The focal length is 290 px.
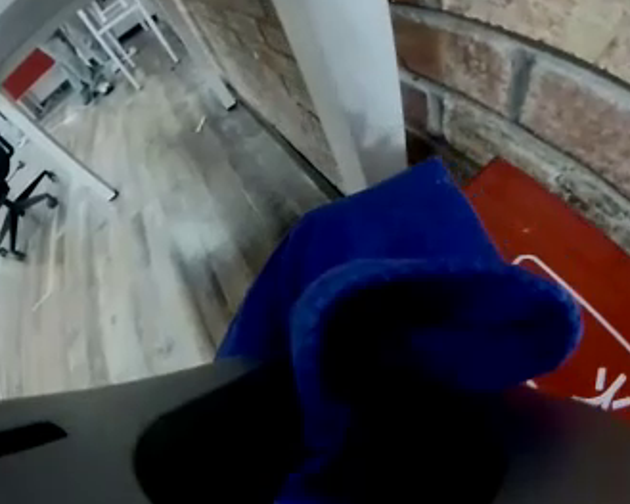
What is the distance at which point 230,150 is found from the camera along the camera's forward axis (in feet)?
3.415

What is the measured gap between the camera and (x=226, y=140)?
1.076m

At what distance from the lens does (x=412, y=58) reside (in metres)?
0.182

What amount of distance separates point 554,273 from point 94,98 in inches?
128.76

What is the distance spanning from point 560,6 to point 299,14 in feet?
0.429

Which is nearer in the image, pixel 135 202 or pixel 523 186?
pixel 523 186

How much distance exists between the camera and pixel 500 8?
0.322 feet

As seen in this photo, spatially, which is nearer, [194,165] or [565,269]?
[565,269]

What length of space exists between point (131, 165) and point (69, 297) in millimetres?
678

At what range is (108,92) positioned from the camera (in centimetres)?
199.2

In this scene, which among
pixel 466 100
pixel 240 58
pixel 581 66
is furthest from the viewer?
pixel 240 58

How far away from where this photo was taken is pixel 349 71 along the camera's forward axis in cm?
15.4

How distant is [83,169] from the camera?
1011mm

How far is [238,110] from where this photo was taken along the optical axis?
45.37 inches

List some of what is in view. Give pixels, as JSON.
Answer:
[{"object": "blue cloth", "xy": [376, 292]}]

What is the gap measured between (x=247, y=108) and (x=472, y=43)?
117.1cm

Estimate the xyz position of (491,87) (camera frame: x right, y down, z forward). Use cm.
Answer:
(11.1, -9.9, 14.4)

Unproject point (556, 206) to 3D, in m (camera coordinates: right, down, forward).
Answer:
(0.109, -0.017, 0.106)
